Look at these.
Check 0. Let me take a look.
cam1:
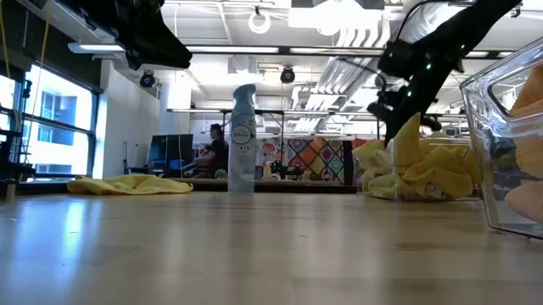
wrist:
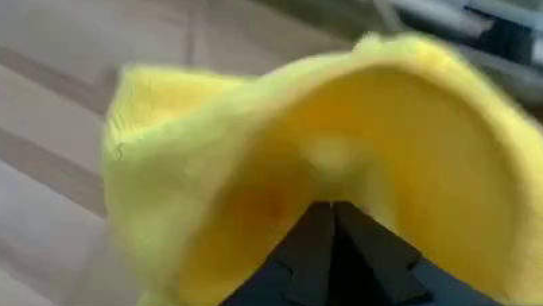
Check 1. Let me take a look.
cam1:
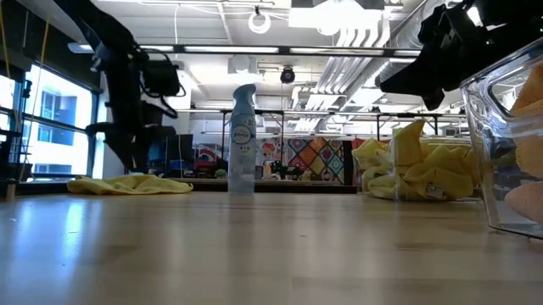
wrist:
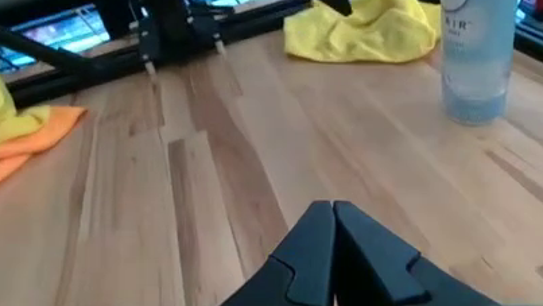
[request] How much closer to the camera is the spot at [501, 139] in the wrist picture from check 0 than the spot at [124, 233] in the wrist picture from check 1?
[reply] 29.1 centimetres
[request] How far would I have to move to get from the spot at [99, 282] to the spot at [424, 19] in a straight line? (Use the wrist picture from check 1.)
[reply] approximately 47.1 centimetres
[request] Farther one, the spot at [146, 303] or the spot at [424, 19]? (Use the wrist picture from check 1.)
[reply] the spot at [424, 19]
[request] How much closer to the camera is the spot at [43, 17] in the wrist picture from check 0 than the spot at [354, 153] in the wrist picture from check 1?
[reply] 14.9 centimetres
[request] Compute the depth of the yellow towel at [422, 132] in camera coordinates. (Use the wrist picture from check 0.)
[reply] approximately 10.7 centimetres
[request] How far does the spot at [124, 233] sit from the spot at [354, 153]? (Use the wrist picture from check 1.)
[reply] approximately 21.8 centimetres
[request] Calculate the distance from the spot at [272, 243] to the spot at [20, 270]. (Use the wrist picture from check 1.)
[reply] approximately 21.9 centimetres
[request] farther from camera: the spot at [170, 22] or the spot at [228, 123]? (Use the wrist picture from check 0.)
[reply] the spot at [170, 22]
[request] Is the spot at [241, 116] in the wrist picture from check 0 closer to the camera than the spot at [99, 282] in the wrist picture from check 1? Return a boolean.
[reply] true
